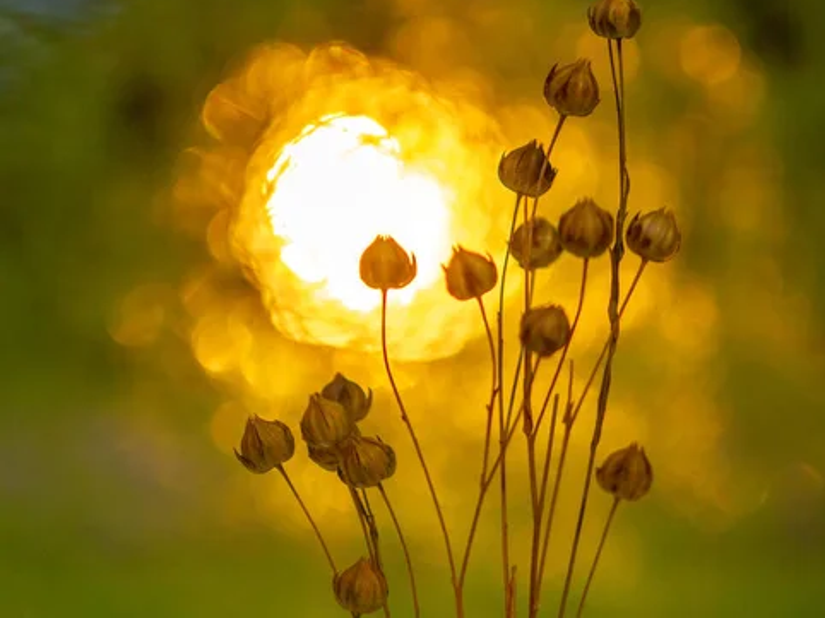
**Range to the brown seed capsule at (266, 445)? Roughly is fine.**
About 23 centimeters

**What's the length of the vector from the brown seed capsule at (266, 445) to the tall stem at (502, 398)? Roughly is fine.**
About 4 centimeters

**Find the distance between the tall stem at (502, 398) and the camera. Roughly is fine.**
About 24 centimeters

